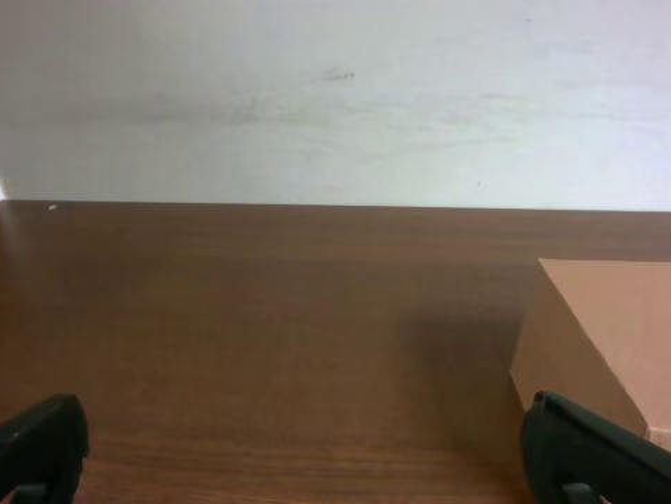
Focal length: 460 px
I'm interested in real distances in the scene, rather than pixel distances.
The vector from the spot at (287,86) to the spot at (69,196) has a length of 376 mm.
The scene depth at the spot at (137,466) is 280 mm.
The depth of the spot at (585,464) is 77 mm.
